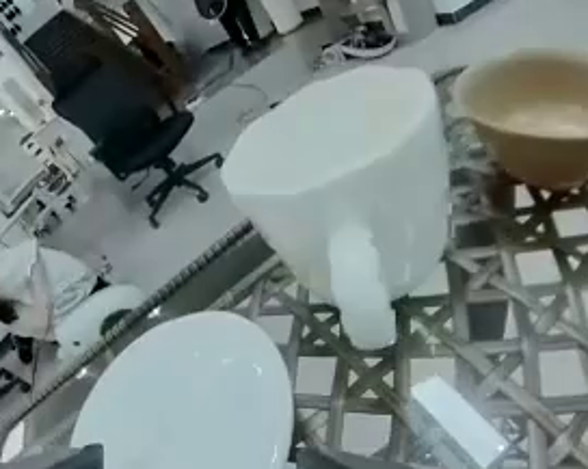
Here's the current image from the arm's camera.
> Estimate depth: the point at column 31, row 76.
118.6 inches
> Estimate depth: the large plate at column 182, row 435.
6.0 inches
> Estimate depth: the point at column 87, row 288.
48.2 inches
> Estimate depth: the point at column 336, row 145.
5.3 inches
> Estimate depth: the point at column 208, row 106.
103.3 inches
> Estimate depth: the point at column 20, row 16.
227.4 inches
